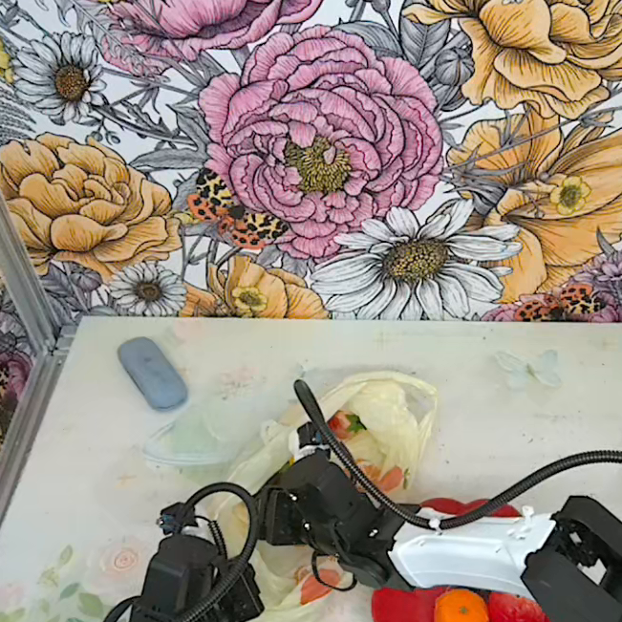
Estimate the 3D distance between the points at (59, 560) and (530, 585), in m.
0.68
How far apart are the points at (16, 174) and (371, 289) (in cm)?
56.0
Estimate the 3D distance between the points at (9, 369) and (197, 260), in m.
0.35
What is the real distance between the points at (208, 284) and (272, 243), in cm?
13.9
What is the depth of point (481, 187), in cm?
107.3
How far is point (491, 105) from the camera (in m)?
0.98
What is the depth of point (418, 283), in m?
1.21
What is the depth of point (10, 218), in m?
1.10
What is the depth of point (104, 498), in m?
1.04
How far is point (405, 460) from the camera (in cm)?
101.0
